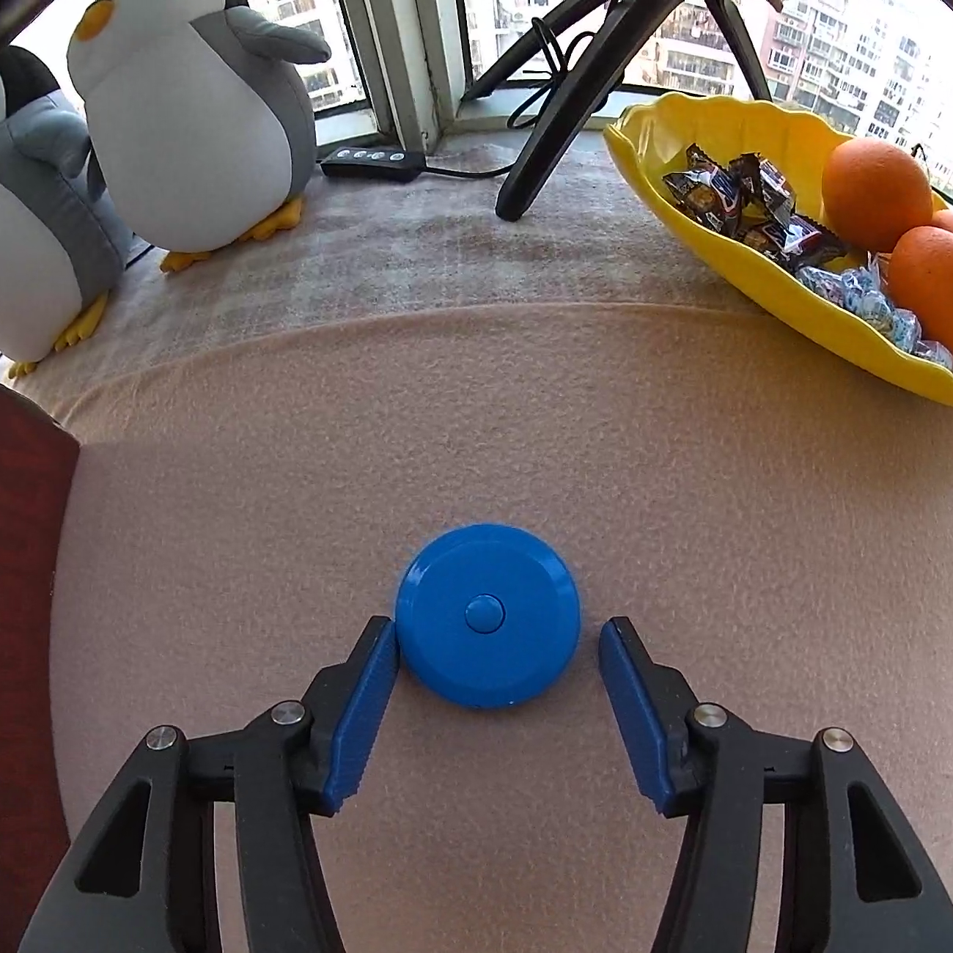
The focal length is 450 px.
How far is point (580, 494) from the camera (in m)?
0.137
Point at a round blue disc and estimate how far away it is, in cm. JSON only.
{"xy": [489, 610], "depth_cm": 11.5}
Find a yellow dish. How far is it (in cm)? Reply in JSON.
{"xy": [648, 144], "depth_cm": 14.1}
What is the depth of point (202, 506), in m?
0.146
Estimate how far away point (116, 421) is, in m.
0.166
